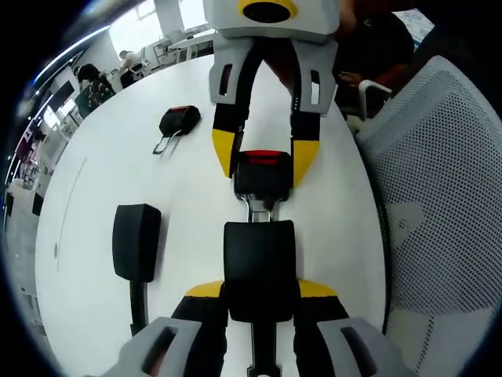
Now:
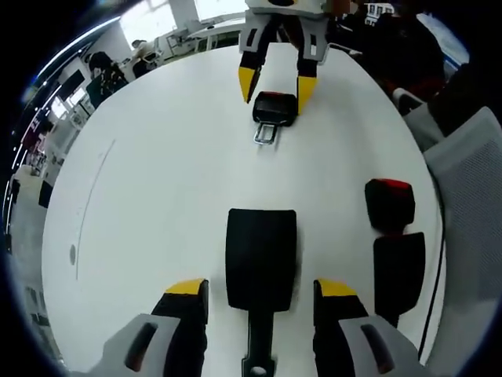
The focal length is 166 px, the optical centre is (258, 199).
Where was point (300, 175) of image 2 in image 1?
[180, 178]
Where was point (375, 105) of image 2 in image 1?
hidden
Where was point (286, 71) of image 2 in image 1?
hidden
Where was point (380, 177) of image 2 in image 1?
hidden
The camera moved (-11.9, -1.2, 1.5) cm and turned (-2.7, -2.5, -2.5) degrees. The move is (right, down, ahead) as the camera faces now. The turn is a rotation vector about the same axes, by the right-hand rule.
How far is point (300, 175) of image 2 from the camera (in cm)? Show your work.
Same point in image 1: (180, 178)
Lens distortion: too large to triangulate
Depth ≈ 15.7 cm
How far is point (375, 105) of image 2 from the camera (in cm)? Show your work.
Same point in image 1: hidden, so can't triangulate
Depth ≈ 19.7 cm
